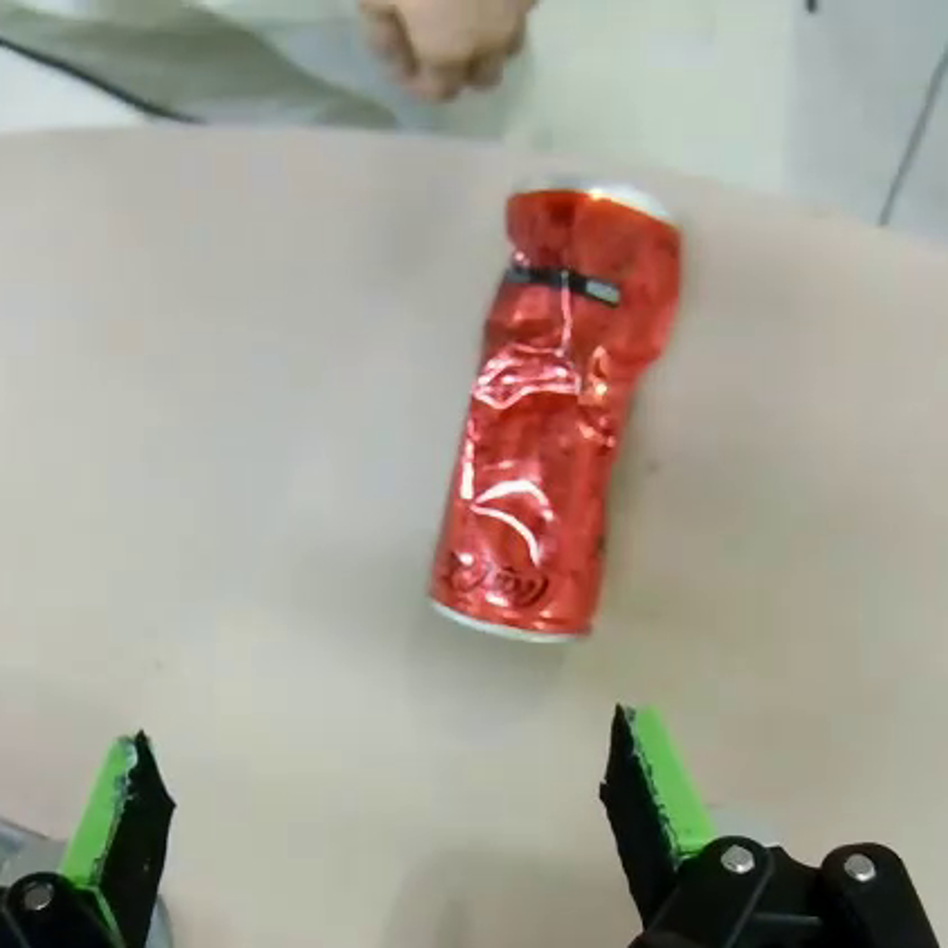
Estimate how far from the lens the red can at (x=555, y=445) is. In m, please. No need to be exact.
0.21

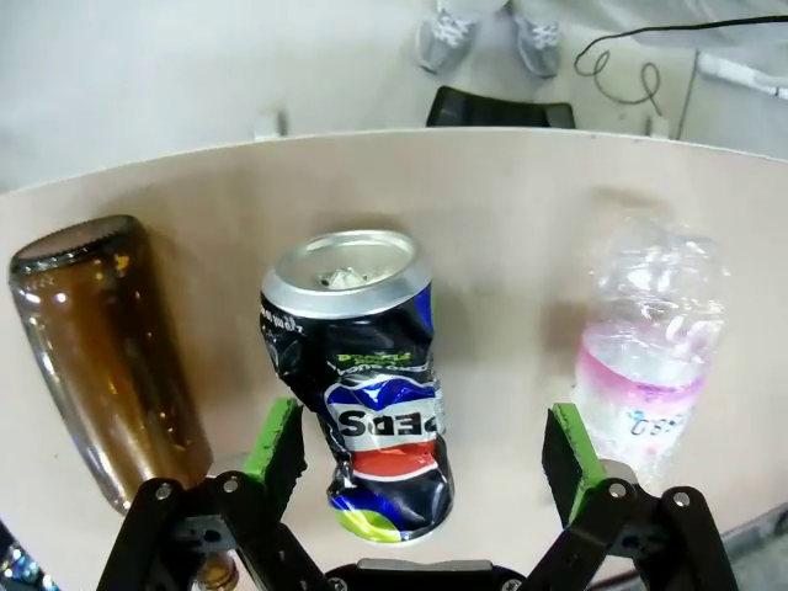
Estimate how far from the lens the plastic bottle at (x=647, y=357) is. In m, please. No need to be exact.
0.13

